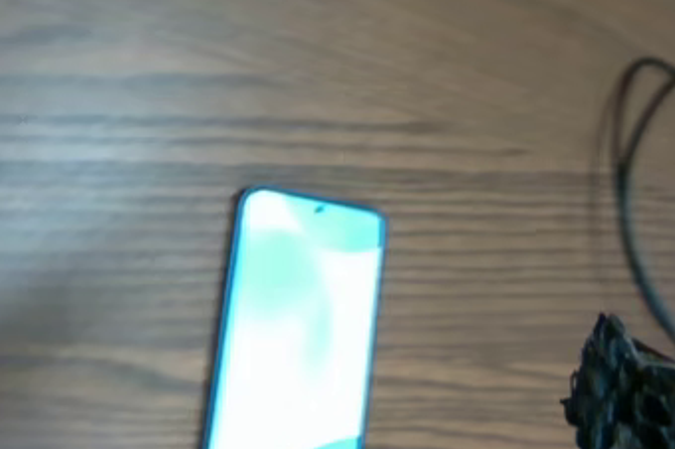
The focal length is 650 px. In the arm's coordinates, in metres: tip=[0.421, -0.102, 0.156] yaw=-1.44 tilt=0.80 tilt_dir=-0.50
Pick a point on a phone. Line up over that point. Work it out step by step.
Phone: at (288, 408)
Where the gripper would land: (47, 288)
Error right in the picture: about 0.097 m
Error up in the picture: about -0.051 m
Picture right, in the arm's axes = (cos(yaw), sin(yaw)) = (cos(-1.44), sin(-1.44)) = (0.130, -0.991)
Picture up, in the arm's axes = (-sin(yaw), cos(yaw)) = (0.991, 0.130)
Move = error right * picture right + error up * picture up = 0.097 * (0.130, -0.991) + (-0.051) * (0.991, 0.130) = (-0.038, -0.103) m
Goal = tip + move = (0.421, -0.102) + (-0.038, -0.103) = (0.383, -0.205) m
Distance to move = sqrt((-0.038)^2 + (-0.103)^2) = 0.110 m
Lined up before moving (within 0.02 m)? 0.110 >= 0.02, so no
